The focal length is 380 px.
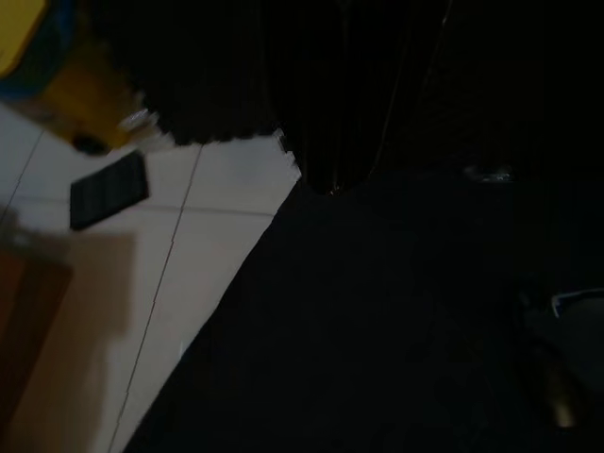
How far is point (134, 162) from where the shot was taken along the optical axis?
56.0cm

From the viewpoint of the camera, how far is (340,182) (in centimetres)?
10.1

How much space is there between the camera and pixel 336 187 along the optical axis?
10.4 centimetres

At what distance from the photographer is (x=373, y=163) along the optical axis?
0.094 meters
